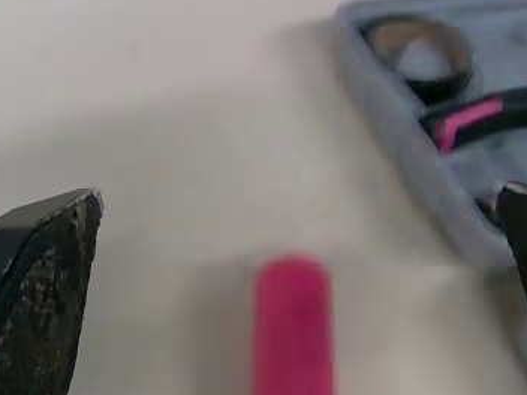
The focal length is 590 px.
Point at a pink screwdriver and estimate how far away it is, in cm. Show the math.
Pixel: (292, 379)
Edge pixels: (252, 380), (334, 380)
Span in the image = 334 − 252 = 82 px
Actual span ≈ 2.0 cm
Depth = focal length × actual span ÷ span in the image = 590 × 2.0 ÷ 82 = 14.4 cm
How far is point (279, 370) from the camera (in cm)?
13.9
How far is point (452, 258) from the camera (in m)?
0.182
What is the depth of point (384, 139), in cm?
20.9
